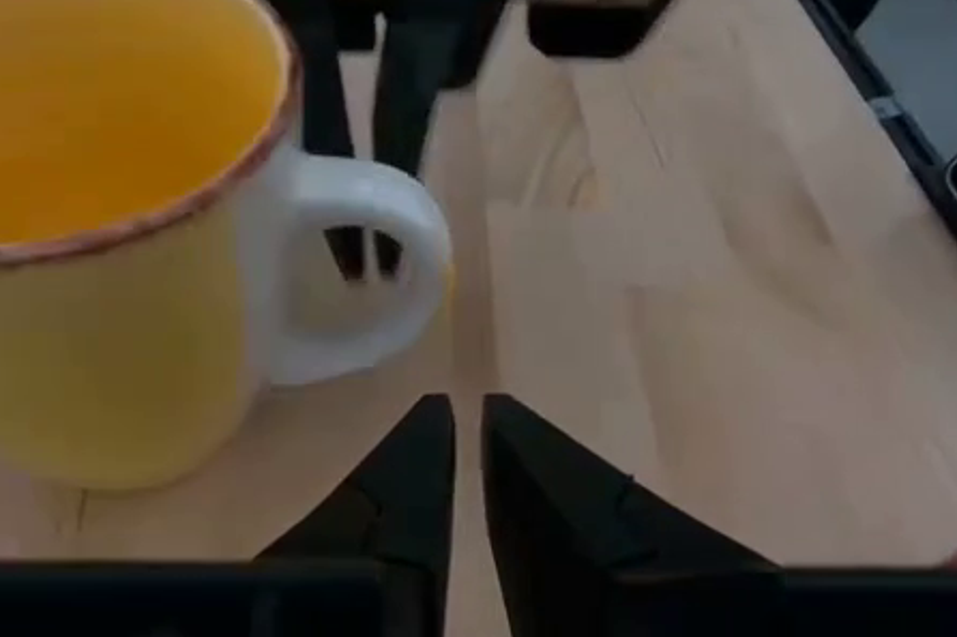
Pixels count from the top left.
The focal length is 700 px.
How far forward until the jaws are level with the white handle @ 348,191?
Something like 2.9 cm.
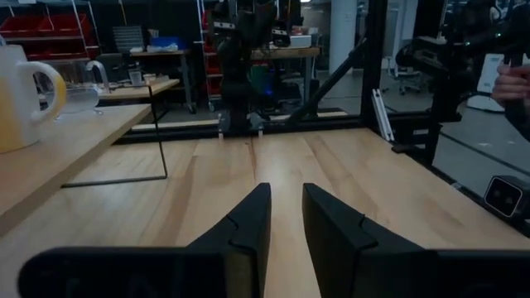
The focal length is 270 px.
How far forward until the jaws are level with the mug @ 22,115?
Something like 17.8 cm.
